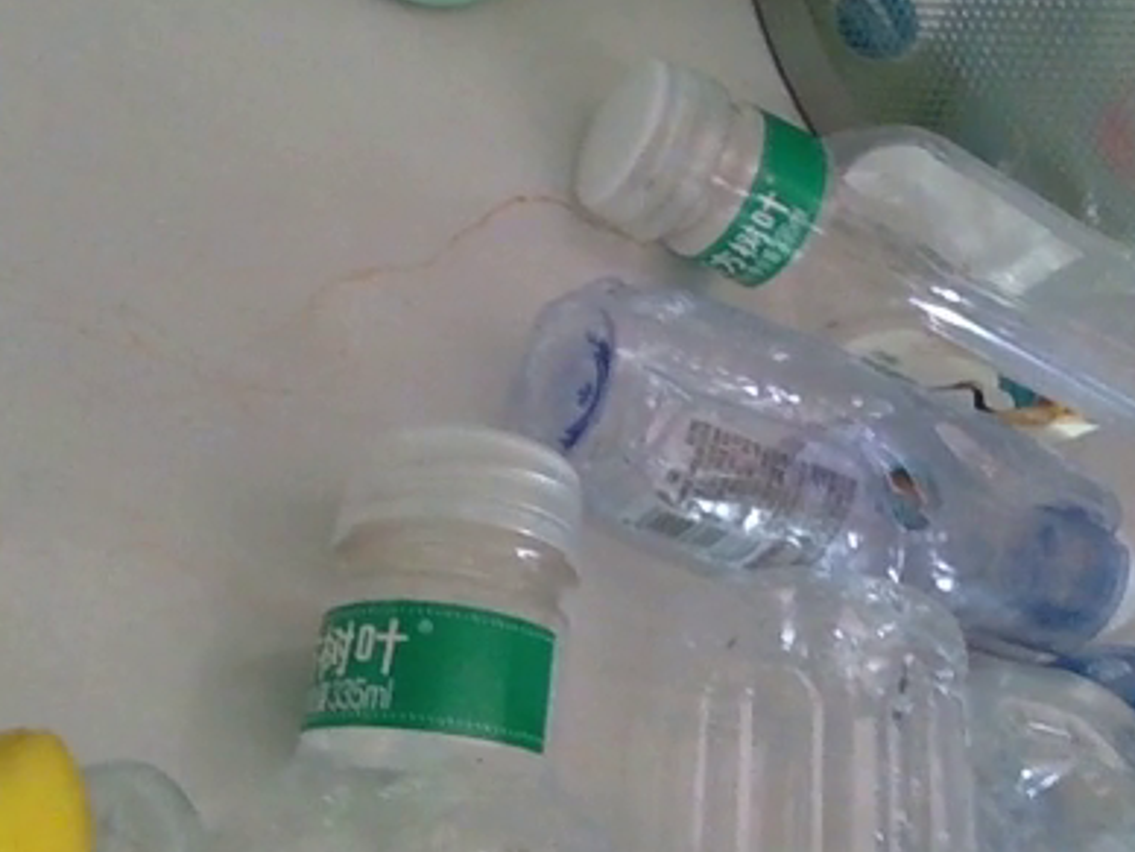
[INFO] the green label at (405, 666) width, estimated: 18 mm
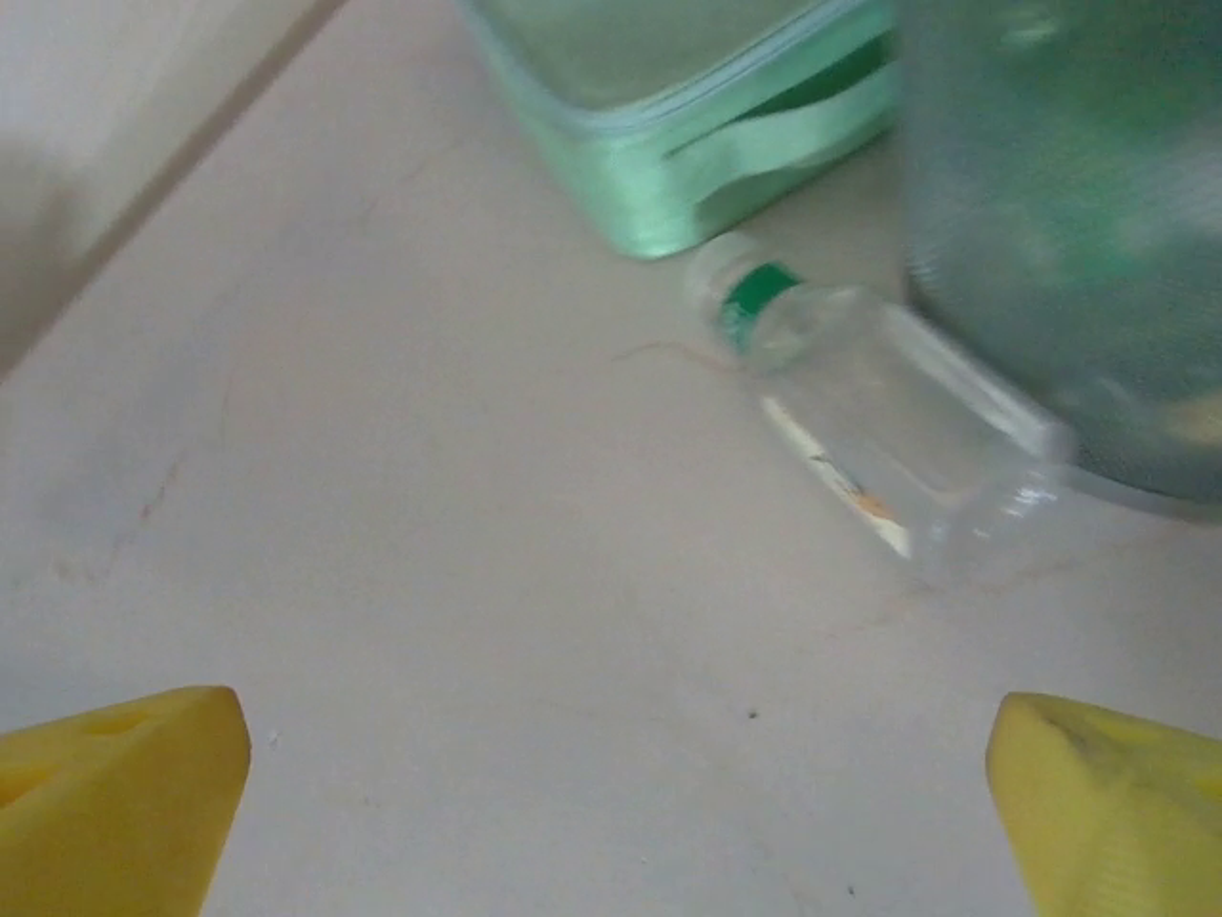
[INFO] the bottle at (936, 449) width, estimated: 63 mm
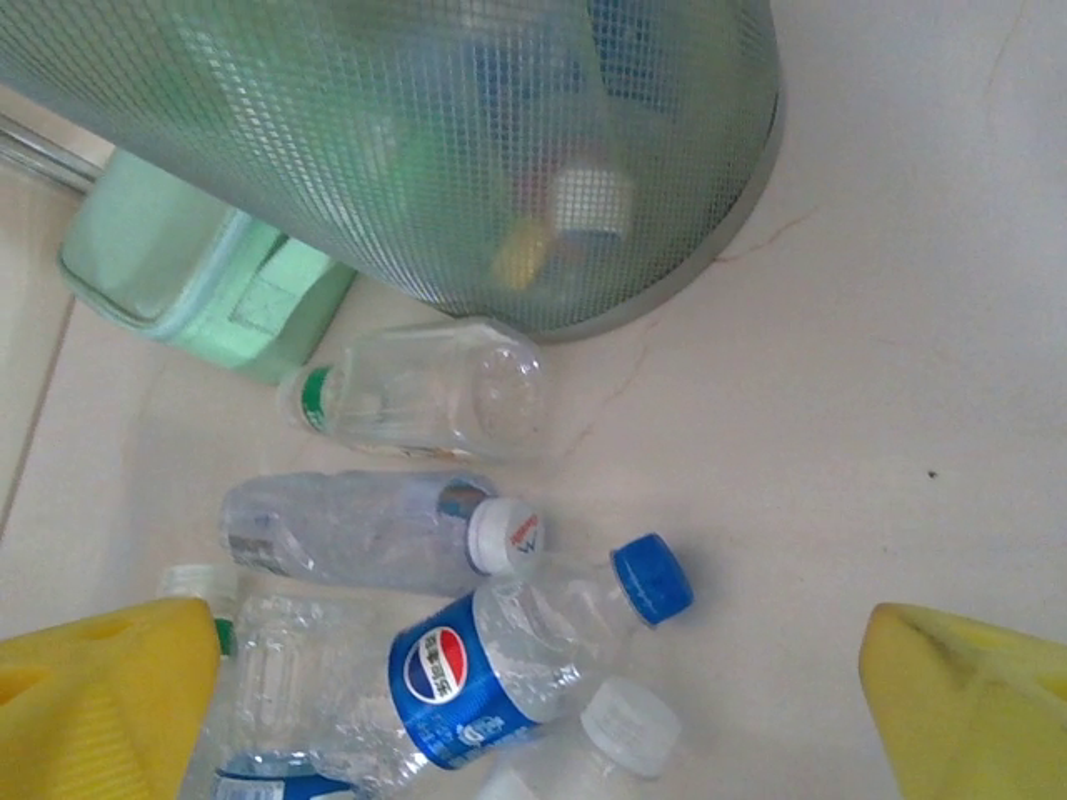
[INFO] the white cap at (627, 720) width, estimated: 29 mm
